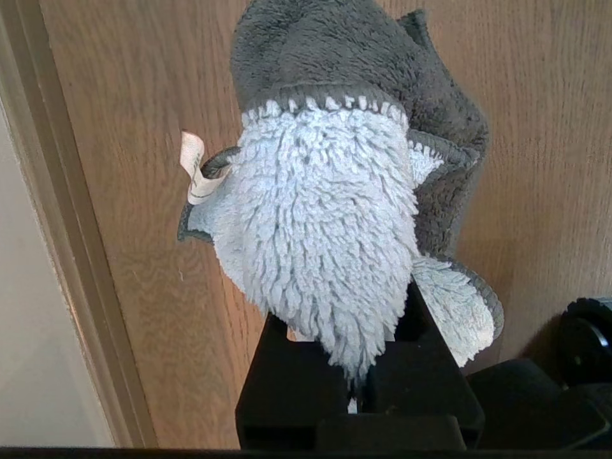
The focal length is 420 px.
What is the distance between the spot at pixel 181,396 and the spot at pixel 106,190, measured point to point in mm? Tell me briefly.
=> Just about 317 millimeters.
is the spot at pixel 2,144 further away than 200 millimeters from cam
Answer yes or no.
=> Yes.
Camera-to-spot at pixel 7,183 range in mm? Tell me briefly.
=> It's about 365 millimeters away.
what depth is the spot at pixel 137,253 at
Give it in mm. Tell me briefly.
=> Approximately 489 millimeters.
camera to the spot at pixel 526,323 distance pls
Give it in mm. Tell me briefly.
=> Looks like 545 millimeters.
What distance is the spot at pixel 250,340 from the camera at in mm? Tell me briefly.
=> Estimated at 552 millimeters.
So which is further, the spot at pixel 106,190 or the spot at pixel 181,396? Tell me briefly.
=> The spot at pixel 181,396 is the more distant one.
